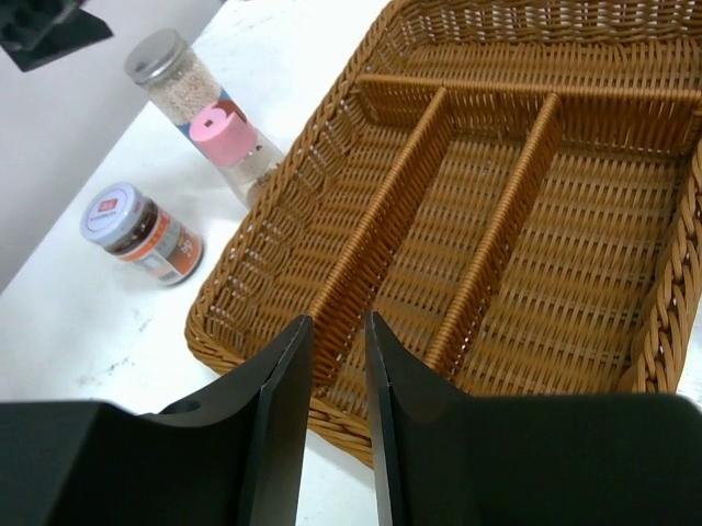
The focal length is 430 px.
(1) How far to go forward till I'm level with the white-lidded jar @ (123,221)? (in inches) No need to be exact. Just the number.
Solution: 7
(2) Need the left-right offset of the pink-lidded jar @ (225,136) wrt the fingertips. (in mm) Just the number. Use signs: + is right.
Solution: -97
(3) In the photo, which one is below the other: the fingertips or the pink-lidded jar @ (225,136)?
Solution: The fingertips.
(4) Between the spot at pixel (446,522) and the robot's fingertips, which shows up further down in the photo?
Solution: The spot at pixel (446,522).
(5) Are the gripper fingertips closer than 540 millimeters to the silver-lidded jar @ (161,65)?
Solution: Yes.
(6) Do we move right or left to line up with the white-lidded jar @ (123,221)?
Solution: left
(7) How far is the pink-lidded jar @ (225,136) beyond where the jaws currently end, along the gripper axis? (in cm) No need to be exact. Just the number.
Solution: 22
